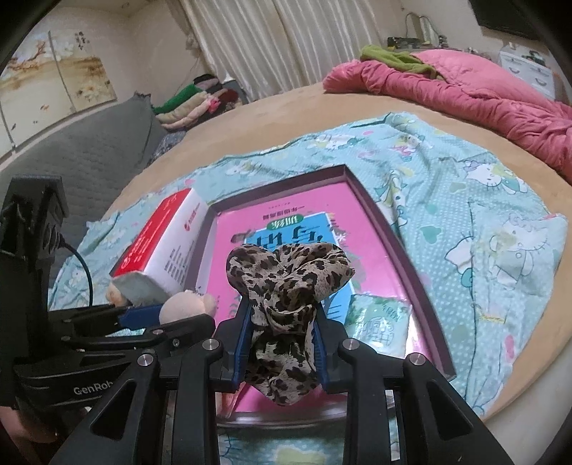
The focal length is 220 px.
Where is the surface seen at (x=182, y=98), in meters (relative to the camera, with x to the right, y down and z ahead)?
(-0.863, -1.270, 1.464)

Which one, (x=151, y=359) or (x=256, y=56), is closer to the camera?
(x=151, y=359)

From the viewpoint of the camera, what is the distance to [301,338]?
0.325 feet

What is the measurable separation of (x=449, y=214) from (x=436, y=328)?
15.9 cm

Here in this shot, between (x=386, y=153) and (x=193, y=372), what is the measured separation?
0.41 metres

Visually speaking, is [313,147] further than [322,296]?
Yes

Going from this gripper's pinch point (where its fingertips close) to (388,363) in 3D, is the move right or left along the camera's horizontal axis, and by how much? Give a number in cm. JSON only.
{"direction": "right", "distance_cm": 3.9}

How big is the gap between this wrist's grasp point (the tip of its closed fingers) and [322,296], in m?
0.03

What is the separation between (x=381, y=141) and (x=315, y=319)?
0.43 meters

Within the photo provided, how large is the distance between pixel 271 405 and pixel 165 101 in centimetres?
301.4

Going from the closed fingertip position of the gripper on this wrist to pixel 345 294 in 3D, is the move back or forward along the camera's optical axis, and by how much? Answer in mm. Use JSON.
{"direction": "forward", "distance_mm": 67}

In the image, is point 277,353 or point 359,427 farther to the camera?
point 277,353

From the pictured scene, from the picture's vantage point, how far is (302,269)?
0.360ft

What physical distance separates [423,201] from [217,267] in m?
0.28

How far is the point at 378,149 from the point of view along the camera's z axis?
1.182 ft

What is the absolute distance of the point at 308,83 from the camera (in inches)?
86.46

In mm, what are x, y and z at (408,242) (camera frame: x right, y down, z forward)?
(128, -2, 197)

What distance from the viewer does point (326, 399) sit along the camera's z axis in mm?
134

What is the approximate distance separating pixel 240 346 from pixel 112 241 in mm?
663

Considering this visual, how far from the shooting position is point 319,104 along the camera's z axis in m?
0.78

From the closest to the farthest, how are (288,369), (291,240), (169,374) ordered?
(169,374) → (288,369) → (291,240)

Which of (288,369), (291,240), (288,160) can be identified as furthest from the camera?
(288,160)

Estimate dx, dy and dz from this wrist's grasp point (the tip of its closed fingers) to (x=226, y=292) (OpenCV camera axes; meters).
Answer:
(-0.064, 0.018, 0.113)

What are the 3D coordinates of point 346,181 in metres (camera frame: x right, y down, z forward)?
(0.097, -0.095, 0.313)

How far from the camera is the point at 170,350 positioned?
0.11 metres

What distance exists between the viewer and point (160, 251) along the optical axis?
22.2 centimetres

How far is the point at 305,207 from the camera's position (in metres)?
0.30
